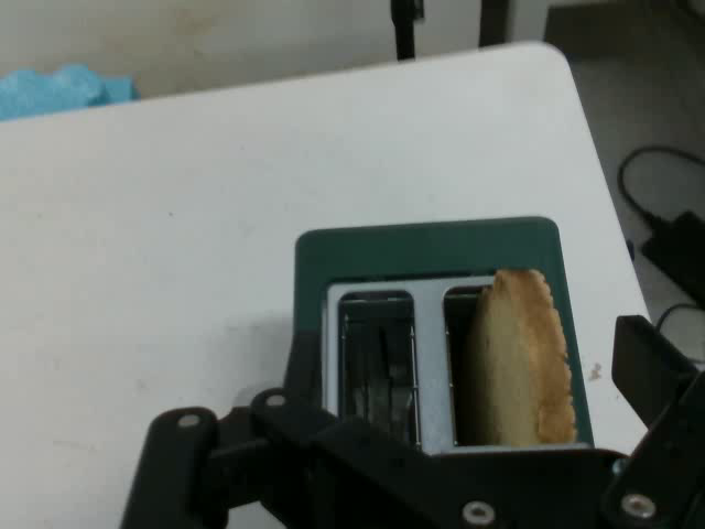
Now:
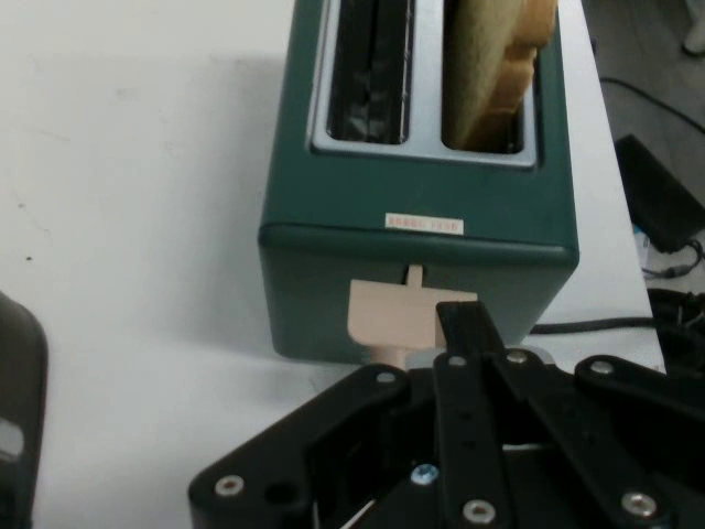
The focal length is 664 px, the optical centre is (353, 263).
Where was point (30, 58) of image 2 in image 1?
[44, 348]
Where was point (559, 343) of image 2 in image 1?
out of view
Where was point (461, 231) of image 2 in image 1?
out of view
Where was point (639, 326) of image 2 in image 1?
out of view
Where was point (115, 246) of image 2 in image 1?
out of view
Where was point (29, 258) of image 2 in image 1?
out of view
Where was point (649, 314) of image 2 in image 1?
out of view
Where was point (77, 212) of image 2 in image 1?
out of view
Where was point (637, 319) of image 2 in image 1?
out of view
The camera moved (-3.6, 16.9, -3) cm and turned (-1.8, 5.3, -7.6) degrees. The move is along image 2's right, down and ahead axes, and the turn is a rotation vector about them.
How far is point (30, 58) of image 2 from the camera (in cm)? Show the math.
Match in image 1: (44, 348)
Lens distortion: small
With the camera's turn undone = (44, 348) rotated by (1.8, -5.3, 7.6) degrees = (-41, 283)
Parallax in y = 283 - 58 = 225 px
Pixels from centre = 283 - 263 = 20 px
Depth = (focal length * move down - pixels from centre * move ahead) / parallax = (664 * 16.9 - 20 * (-3)) / 225 = (11221.6 - (-60)) / 225 = 11281.6 / 225 = 50.1 cm
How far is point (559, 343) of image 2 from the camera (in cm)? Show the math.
Match in image 1: out of view, so can't triangulate
Estimated depth: about 40.5 cm
